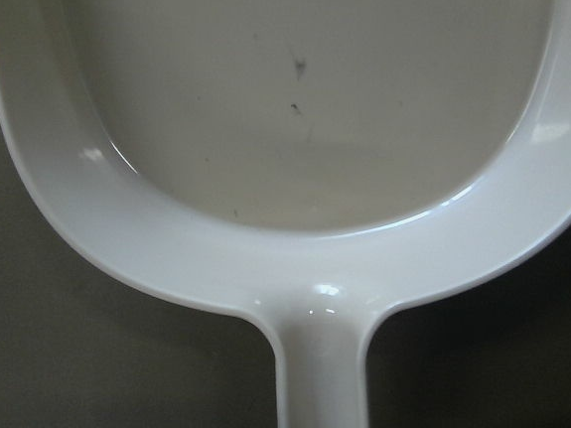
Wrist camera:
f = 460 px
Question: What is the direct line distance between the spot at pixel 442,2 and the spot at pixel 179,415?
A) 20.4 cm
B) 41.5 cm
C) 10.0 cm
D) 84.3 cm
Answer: A

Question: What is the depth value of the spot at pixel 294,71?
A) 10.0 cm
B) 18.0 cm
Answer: B

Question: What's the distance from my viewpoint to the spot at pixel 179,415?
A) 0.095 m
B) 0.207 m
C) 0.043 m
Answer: B

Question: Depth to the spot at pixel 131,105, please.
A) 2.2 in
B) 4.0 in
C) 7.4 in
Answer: C

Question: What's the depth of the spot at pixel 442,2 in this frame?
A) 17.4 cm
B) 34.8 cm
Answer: A

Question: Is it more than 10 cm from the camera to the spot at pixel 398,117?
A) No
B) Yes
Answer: B

